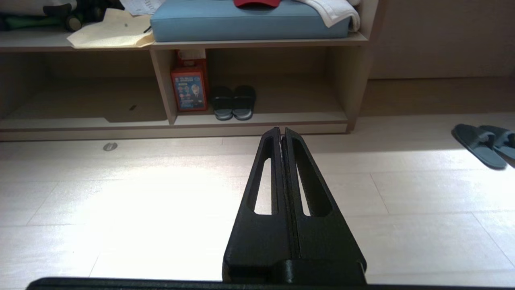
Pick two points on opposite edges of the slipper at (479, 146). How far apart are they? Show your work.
Real size ≈ 11.2 cm
Edge pixels: (473, 154), (492, 133)
Size in pixels = √((492 − 473)² + (154 − 133)²) = 28 px
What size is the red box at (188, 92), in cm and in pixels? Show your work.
Real size ≈ 19.5 cm
Edge pixels: (186, 67), (191, 110)
Size in pixels = √((191 − 186)² + (110 − 67)²) = 43 px
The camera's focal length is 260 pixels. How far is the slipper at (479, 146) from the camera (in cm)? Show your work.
Depth = focal length × real size / size in pixels = 260 × 11.2 / 28 = 104.0 cm
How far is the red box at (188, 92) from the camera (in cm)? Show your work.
Depth = focal length × real size / size in pixels = 260 × 19.5 / 43 = 117.9 cm
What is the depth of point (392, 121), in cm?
128.9
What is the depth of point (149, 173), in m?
1.036
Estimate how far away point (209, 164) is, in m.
1.072
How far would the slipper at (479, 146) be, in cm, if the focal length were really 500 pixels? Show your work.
Depth = focal length × real size / size in pixels = 500 × 11.2 / 28 = 200.0 cm
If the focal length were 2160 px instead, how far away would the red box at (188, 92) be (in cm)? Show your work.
Depth = focal length × real size / size in pixels = 2160 × 19.5 / 43 = 979.5 cm
